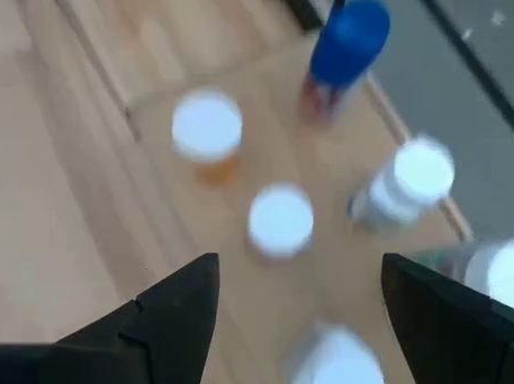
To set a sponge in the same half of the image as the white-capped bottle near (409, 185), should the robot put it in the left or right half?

Right

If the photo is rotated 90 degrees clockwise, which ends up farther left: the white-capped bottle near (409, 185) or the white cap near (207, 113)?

The white-capped bottle

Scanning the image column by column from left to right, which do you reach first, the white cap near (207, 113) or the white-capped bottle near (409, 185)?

The white cap

